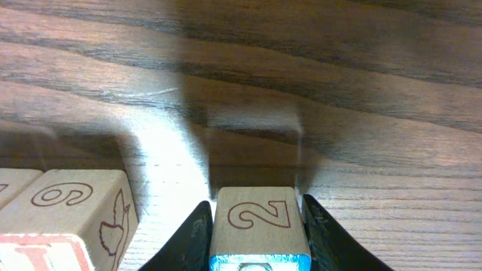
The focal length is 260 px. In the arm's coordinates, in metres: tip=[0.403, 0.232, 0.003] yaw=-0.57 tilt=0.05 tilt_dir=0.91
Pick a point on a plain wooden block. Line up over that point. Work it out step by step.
Plain wooden block: pixel (67, 225)
Where the gripper would land: (249, 220)
Offset right in the image: about -0.051 m
Offset up in the image: about 0.014 m
Image right, in the arm's axes = (cos(yaw), sin(yaw)) = (cos(-0.57), sin(-0.57)) = (0.842, -0.540)
Image up, in the arm's axes = (-sin(yaw), cos(yaw)) = (0.540, 0.842)
Move = offset right * image right + offset up * image up = -0.051 * (0.842, -0.540) + 0.014 * (0.540, 0.842) = (-0.035, 0.039) m
Goal = tip + move = (0.403, 0.232) + (-0.035, 0.039) = (0.368, 0.271) m
Distance to move = sqrt((-0.035)^2 + 0.039^2) = 0.052 m
Lined up before moving (within 0.02 m)? 0.052 >= 0.02, so no
